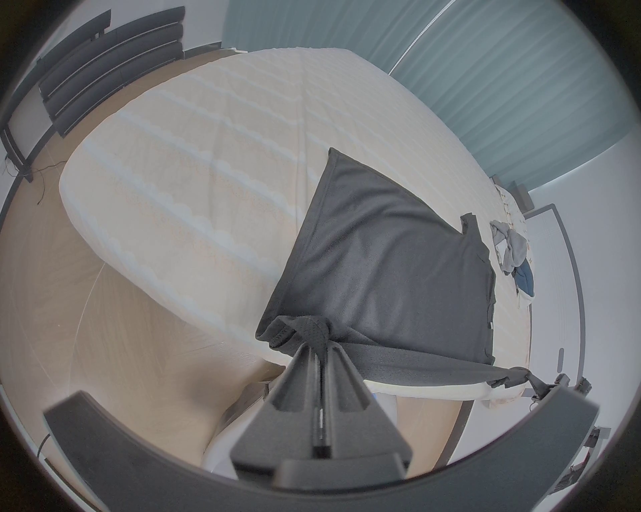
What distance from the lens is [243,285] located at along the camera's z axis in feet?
0.536

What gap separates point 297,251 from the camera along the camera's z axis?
189mm

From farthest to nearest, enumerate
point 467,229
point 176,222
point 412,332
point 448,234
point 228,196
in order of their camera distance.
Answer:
point 467,229 > point 448,234 > point 412,332 > point 228,196 > point 176,222

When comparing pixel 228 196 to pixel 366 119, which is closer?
pixel 228 196

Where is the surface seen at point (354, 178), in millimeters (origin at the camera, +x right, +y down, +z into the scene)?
(54, -122, 252)

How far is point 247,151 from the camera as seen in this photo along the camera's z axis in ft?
0.663

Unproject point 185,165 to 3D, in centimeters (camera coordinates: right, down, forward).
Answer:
(-16.5, -11.2, 16.4)

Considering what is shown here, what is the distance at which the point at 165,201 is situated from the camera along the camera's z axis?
0.146 m

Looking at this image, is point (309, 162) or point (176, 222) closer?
point (176, 222)

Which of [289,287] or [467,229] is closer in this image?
[289,287]

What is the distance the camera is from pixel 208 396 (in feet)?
1.288

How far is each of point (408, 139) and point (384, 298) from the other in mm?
463

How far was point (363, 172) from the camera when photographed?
0.264 m

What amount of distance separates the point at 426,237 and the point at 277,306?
0.935 ft

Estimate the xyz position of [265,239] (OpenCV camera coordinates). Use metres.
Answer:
(-0.058, -0.018, 0.183)

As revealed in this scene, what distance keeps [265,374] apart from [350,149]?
669mm

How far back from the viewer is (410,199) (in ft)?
0.972

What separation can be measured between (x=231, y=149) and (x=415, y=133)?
568 millimetres

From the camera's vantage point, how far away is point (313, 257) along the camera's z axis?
0.193 m

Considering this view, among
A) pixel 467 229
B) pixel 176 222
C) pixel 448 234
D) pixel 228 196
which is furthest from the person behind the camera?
pixel 467 229

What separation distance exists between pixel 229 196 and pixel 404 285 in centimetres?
26.0

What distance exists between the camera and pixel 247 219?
181 millimetres

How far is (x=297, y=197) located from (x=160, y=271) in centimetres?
17.7
